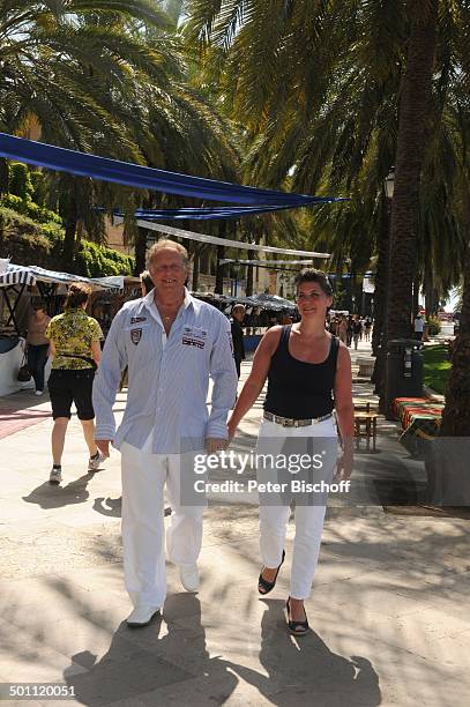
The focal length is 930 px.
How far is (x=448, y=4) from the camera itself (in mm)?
12383

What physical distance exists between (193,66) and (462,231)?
1303 centimetres

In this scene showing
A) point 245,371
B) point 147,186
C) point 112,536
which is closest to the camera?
point 112,536

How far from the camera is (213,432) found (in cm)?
439

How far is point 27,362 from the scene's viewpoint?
1526cm

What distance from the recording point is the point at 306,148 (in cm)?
1802

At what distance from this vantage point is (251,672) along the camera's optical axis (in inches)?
151

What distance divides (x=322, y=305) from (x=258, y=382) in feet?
1.63

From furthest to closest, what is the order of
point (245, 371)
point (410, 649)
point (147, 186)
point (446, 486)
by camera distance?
point (245, 371), point (147, 186), point (446, 486), point (410, 649)

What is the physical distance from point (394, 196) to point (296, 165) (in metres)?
5.30

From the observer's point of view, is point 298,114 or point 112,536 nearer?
point 112,536

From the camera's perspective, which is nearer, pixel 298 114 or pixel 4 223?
pixel 298 114

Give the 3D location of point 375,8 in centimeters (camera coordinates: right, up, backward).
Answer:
(176, 430, -1162)

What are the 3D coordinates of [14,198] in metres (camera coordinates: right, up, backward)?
(-7.20, 5.07, -30.41)

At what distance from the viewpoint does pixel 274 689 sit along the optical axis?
3689 millimetres

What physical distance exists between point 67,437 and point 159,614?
5.98 m

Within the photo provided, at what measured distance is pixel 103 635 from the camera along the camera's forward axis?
4.17 metres

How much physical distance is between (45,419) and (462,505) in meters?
6.11

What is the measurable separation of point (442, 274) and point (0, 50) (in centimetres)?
2144

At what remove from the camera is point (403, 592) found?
196 inches

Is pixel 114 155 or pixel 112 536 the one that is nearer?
pixel 112 536

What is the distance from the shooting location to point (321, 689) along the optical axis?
3.71m

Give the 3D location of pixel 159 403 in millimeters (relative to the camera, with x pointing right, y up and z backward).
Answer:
(-344, -230, -4270)
